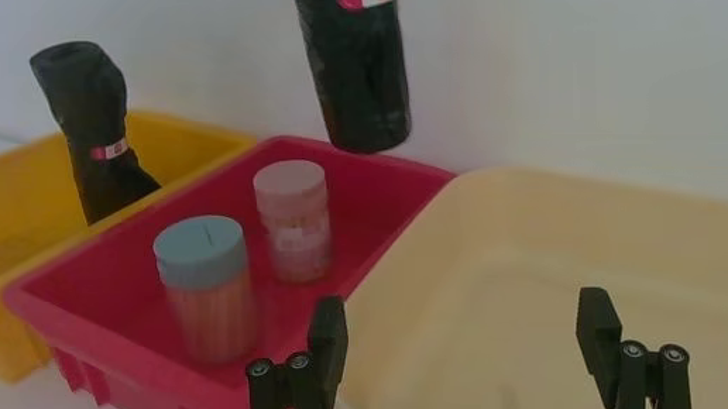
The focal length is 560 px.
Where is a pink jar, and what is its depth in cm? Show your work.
Position in the image: (291, 188)
Endpoints: (286, 161), (303, 281)
Apparent size = sqrt((303 - 286)^2 + (281 - 161)^2) = 121 px
Real size ≈ 8.9 cm
Depth = focal length * real size / apparent size = 560 * 8.9 / 121 = 41.2 cm
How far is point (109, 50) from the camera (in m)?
0.527
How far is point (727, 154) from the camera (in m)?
0.365
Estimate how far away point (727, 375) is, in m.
0.340
